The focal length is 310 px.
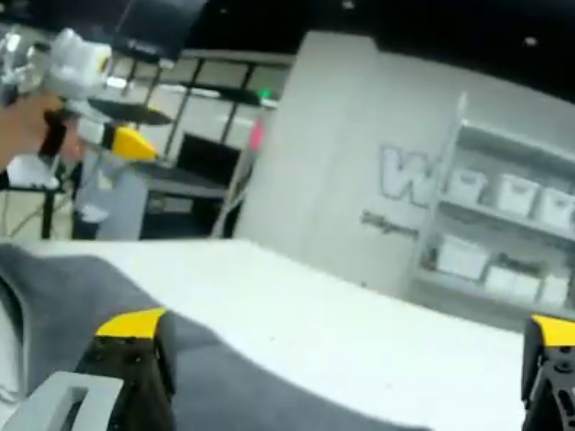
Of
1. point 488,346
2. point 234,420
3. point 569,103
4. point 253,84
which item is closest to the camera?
point 234,420

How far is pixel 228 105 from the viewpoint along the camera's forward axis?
408.8cm

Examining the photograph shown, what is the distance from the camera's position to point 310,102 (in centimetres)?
281.9

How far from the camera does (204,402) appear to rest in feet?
1.035

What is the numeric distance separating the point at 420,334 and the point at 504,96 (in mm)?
2664

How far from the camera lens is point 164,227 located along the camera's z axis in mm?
2458

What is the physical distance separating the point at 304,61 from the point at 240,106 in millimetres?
1396

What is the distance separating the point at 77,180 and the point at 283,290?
2646 mm

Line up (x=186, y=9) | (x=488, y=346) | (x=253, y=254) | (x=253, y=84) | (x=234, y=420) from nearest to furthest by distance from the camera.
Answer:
1. (x=234, y=420)
2. (x=186, y=9)
3. (x=488, y=346)
4. (x=253, y=254)
5. (x=253, y=84)

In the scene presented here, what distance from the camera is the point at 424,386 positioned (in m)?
0.464

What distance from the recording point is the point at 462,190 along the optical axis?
6.468 feet

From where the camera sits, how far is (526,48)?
1708mm

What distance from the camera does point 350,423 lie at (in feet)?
1.110

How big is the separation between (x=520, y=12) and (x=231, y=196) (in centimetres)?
299.4

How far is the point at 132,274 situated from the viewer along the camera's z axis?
59.4cm

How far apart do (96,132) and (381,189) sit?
2637 mm

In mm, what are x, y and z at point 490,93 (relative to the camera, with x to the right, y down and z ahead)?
(1885, -1131, 2282)

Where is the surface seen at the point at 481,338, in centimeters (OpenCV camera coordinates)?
(55.9, 39.6, 74.5)

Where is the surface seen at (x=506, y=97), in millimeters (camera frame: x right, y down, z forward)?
(2034, -1083, 2215)

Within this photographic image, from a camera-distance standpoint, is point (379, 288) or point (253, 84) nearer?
point (379, 288)

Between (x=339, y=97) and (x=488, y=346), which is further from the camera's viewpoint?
(x=339, y=97)

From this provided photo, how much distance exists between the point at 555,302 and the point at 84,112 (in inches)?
111.09
